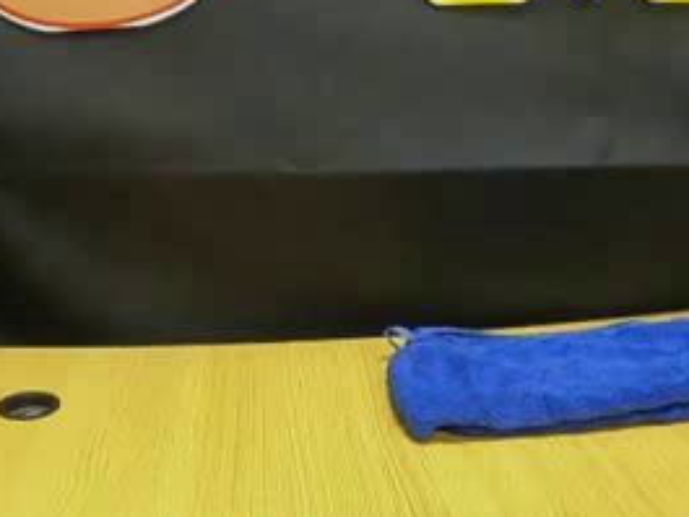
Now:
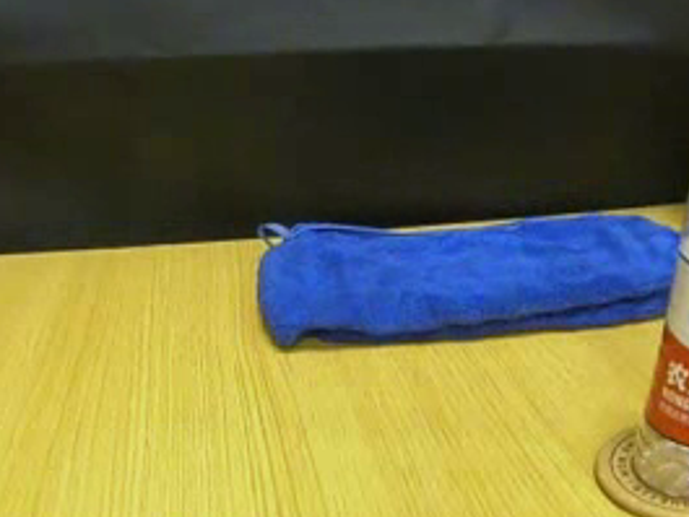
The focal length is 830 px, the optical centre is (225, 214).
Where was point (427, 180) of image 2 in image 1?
[534, 285]
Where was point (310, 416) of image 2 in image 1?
[451, 503]
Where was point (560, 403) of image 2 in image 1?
[662, 490]
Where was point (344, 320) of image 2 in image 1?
[473, 418]
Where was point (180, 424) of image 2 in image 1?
[341, 511]
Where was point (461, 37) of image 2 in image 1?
[570, 157]
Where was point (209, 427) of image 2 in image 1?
[364, 512]
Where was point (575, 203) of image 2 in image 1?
[666, 307]
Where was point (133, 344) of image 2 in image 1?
[285, 437]
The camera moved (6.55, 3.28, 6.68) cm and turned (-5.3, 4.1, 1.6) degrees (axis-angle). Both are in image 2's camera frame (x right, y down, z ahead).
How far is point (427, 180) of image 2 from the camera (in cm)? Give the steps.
Match in image 1: (534, 285)
Lens distortion: too large to triangulate
Depth ≈ 70.0 cm
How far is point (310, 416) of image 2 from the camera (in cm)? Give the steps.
Match in image 1: (451, 503)
Lens distortion: too large to triangulate
Depth ≈ 42.9 cm
